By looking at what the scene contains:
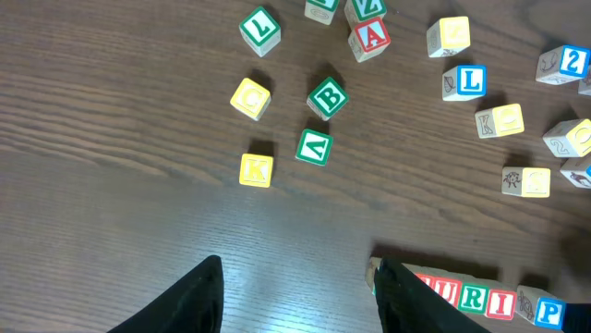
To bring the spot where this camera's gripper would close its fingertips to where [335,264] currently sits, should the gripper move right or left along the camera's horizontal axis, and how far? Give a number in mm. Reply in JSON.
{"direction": "right", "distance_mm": 43}

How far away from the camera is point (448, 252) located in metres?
0.336

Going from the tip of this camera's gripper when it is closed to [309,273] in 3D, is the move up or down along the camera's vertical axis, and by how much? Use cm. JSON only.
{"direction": "down", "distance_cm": 8.4}

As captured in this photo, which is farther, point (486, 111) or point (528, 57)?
point (528, 57)

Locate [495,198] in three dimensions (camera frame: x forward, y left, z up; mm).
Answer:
(336, -223, -36)

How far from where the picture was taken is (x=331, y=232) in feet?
1.083

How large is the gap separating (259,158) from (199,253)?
12.7 cm

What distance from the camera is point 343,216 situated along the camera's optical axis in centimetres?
33.0

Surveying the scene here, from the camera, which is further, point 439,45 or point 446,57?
point 446,57

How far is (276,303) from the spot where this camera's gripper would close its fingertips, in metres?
0.263

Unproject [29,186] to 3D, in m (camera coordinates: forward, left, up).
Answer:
(0.316, 0.286, -0.021)

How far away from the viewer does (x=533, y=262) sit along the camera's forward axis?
1.115 feet

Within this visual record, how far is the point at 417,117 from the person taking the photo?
0.330 metres

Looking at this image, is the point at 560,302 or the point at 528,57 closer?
the point at 560,302

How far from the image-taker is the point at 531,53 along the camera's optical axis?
0.333 meters

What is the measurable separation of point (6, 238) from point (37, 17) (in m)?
0.236

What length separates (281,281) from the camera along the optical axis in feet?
1.081

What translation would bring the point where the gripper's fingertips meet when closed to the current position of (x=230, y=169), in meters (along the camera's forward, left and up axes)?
(0.229, 0.071, 0.030)

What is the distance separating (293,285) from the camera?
330mm

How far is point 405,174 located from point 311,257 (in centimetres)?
13.8

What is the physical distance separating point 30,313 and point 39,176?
147mm

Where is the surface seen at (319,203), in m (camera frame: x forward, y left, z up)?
(0.329, -0.024, -0.040)

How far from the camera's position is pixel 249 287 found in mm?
328

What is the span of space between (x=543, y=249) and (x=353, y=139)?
0.254 meters

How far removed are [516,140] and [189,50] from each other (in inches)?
14.74
